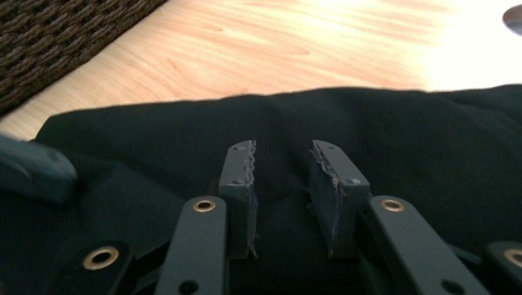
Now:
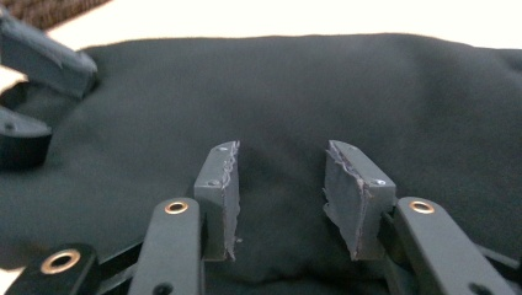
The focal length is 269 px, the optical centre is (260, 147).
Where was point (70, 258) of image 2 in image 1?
on the gripper
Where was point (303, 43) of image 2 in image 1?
[264, 111]
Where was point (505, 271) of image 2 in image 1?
on the gripper
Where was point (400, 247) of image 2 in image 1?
on the gripper
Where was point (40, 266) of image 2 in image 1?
on the gripper
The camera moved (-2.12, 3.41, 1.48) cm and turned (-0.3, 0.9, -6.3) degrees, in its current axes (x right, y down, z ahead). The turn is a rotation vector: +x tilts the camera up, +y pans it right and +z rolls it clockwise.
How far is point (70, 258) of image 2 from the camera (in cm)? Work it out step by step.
Match in image 1: it moves with the camera, so can't triangulate
Estimated depth ≈ 5.3 cm
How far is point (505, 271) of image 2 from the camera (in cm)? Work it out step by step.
Match in image 1: it moves with the camera, so can't triangulate
Estimated depth ≈ 5.6 cm
